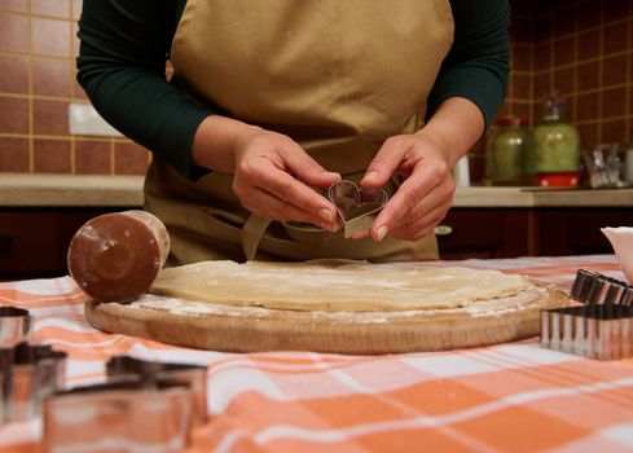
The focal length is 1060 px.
Prompt: The heart shaped cookie cutter at pixel column 356, row 206: how wide? Roughly is fine.
Response: around 6 centimetres

Prompt: would the glass jar at pixel column 557, row 146 be more than 6.5 centimetres across
Answer yes or no.
Response: yes

Prompt: How big is the rolled out dough along its longest side? Roughly is fine.
Response: around 34 centimetres

